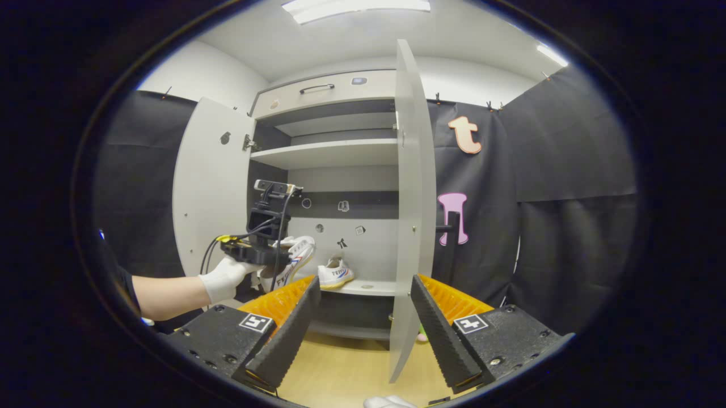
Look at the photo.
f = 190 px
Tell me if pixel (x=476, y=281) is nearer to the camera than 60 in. yes
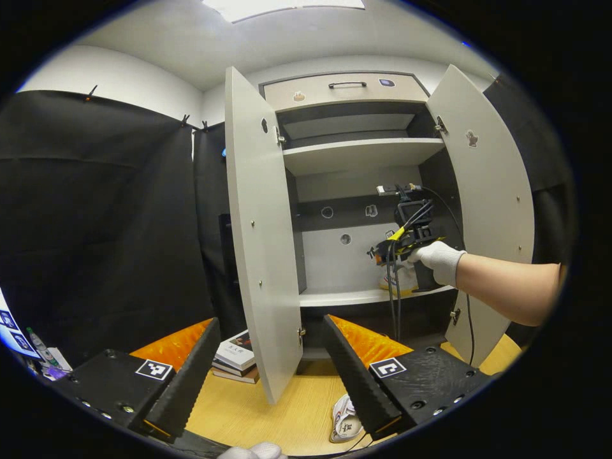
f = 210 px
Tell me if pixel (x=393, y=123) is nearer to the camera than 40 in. yes
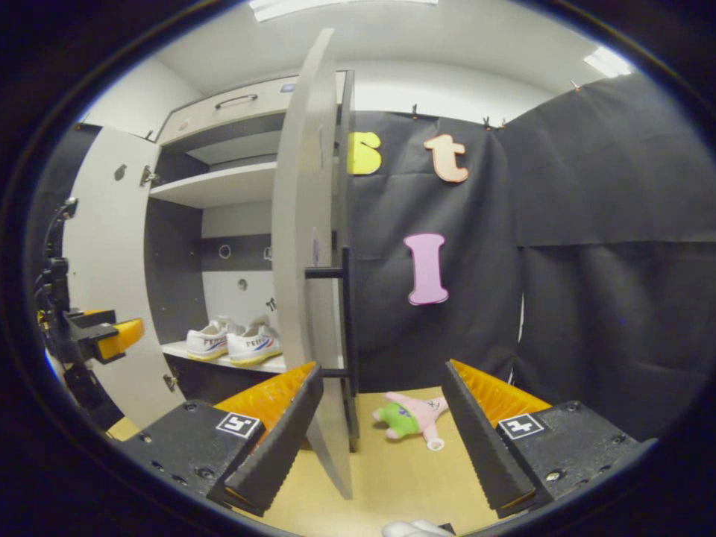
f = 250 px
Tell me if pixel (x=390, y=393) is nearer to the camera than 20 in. no
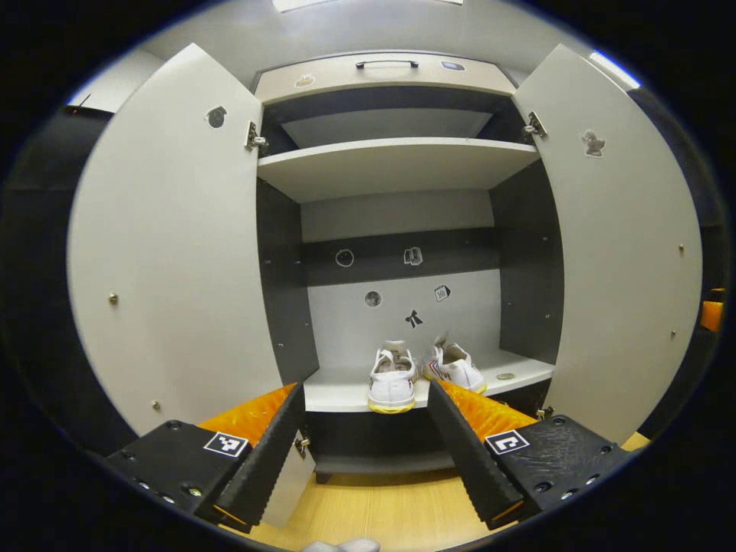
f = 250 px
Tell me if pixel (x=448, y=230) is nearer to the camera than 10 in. no
